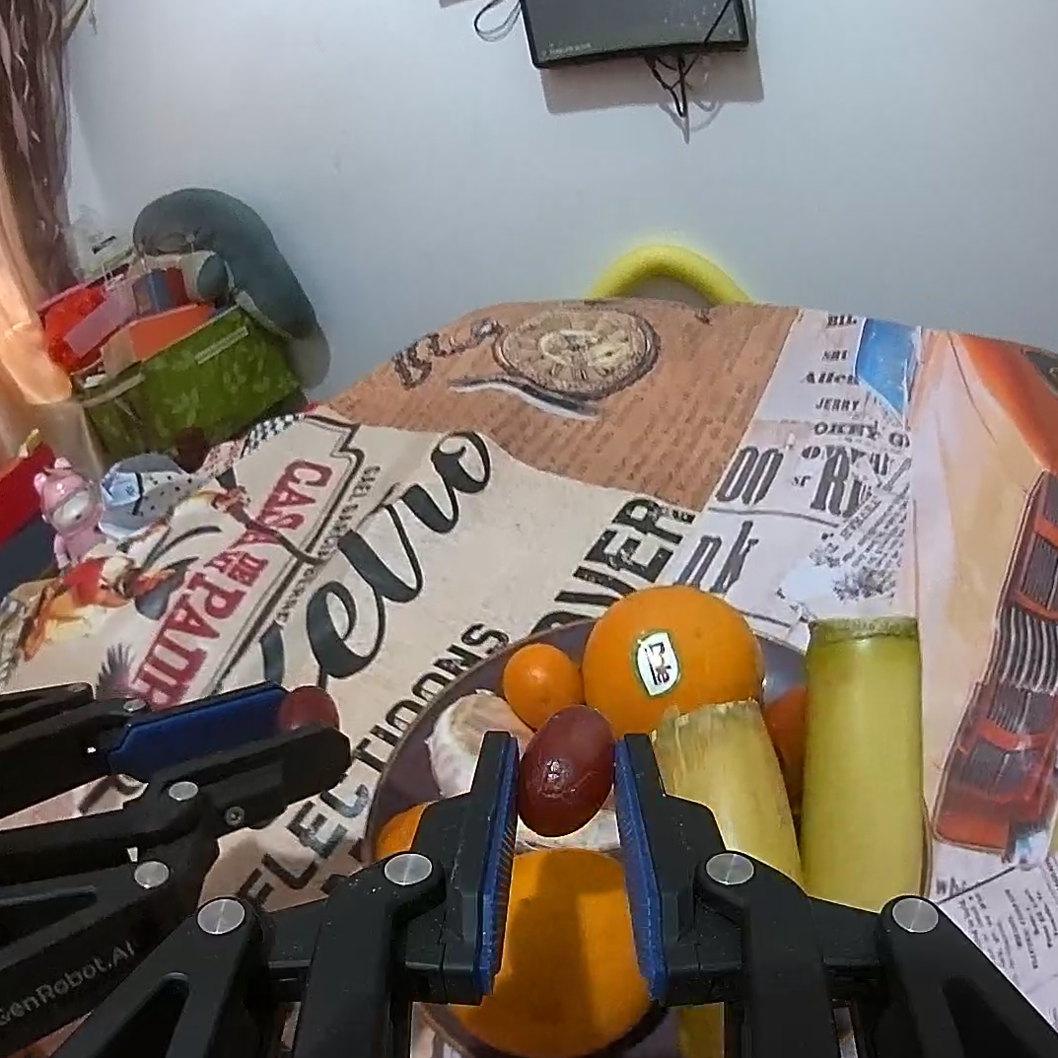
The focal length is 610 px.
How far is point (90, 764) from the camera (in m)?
0.124
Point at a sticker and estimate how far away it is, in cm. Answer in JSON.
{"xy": [656, 653], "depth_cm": 19.4}
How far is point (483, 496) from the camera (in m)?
0.364
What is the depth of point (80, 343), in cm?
105.2
